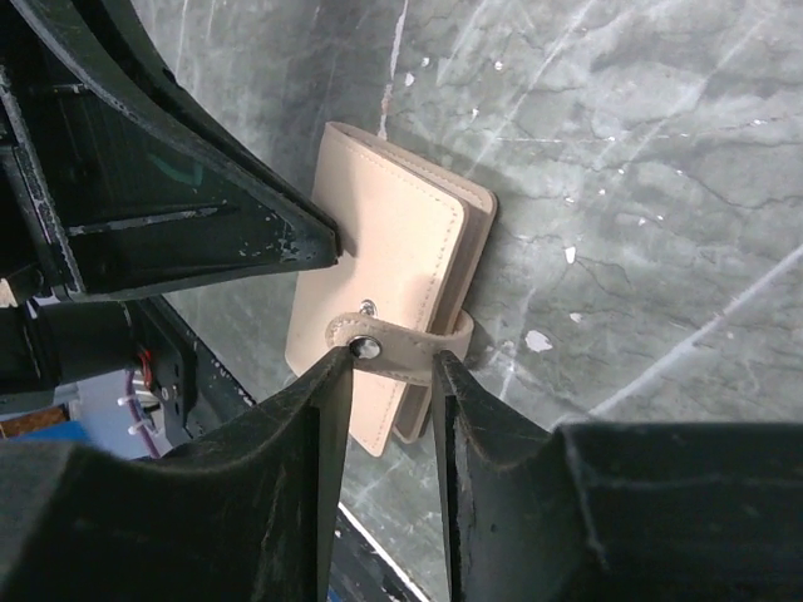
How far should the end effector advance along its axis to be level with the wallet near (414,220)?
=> The remaining forward travel before the fingers are even with the wallet near (414,220) is 3.4 centimeters.
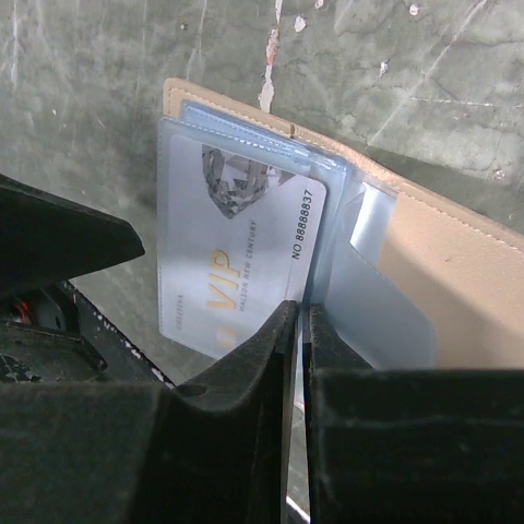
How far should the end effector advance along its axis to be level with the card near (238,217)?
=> The remaining forward travel before the fingers are even with the card near (238,217) is 1.8 centimeters.
